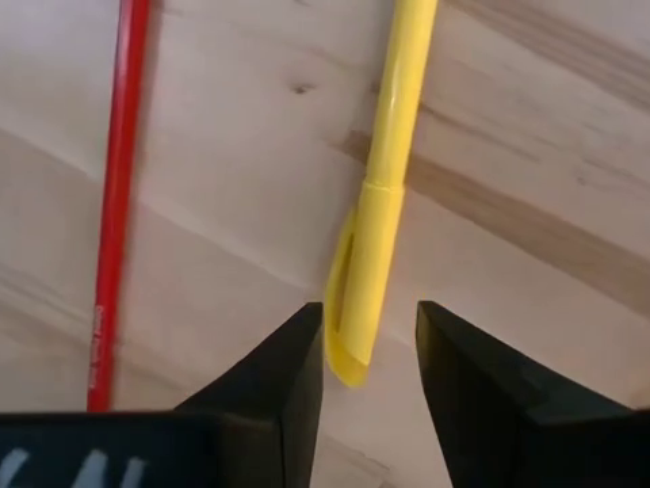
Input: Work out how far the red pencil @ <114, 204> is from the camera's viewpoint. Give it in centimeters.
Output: 13.7 centimetres.
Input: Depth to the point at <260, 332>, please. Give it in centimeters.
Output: 14.6 centimetres.
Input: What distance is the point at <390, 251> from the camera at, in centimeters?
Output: 12.4 centimetres.
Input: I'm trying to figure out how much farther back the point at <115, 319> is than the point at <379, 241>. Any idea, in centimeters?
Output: 3.4 centimetres.
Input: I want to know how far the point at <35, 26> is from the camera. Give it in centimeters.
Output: 12.7 centimetres.
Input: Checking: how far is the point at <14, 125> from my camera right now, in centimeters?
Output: 13.8 centimetres.
